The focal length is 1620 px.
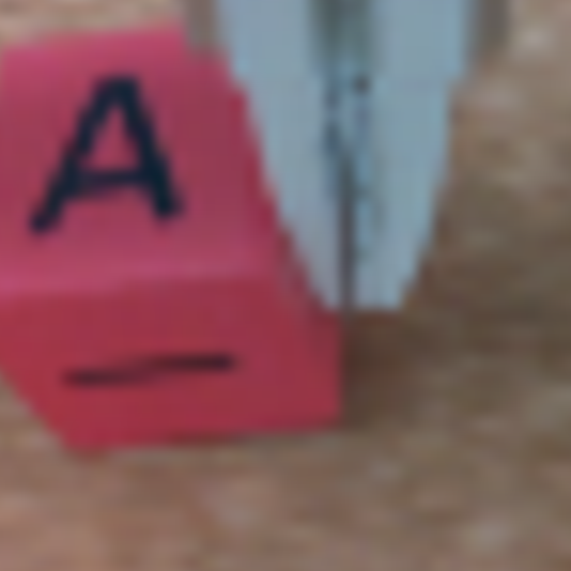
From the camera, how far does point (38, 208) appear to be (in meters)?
0.16

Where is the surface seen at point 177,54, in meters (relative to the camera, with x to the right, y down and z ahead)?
(-0.012, -0.026, 0.179)

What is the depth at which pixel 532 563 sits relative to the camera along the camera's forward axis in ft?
0.59

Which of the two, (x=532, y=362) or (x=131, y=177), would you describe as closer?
(x=131, y=177)

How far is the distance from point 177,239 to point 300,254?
24 millimetres

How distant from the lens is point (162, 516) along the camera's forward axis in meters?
0.19

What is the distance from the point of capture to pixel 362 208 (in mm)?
179

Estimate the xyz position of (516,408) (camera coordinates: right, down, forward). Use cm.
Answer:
(2.7, 1.5, 19.1)

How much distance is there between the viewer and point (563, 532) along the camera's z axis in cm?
18.1

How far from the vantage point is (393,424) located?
0.19 metres

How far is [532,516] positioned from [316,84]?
5.6 cm

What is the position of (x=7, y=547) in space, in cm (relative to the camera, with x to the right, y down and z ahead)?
(-3.2, 3.1, 19.4)

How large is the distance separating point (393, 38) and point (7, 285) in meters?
0.04

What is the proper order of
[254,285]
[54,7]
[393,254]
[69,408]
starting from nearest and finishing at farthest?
[254,285], [393,254], [69,408], [54,7]

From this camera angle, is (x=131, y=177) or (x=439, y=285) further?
(x=439, y=285)

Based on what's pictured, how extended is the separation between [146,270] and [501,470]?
5.5 centimetres

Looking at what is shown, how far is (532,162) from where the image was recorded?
0.688ft

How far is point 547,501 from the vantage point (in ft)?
0.60

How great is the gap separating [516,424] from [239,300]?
1.86 inches

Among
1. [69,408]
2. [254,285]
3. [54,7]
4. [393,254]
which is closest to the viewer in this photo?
[254,285]

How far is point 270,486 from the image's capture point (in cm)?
19.2

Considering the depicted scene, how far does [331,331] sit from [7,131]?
4.3 centimetres
